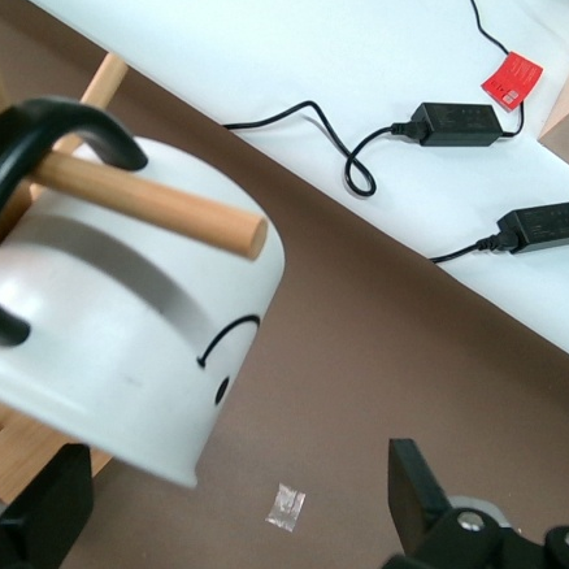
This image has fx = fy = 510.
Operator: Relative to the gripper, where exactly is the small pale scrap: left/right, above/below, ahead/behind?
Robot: 2.2 centimeters right, 14.7 centimeters down and 21.9 centimeters forward.
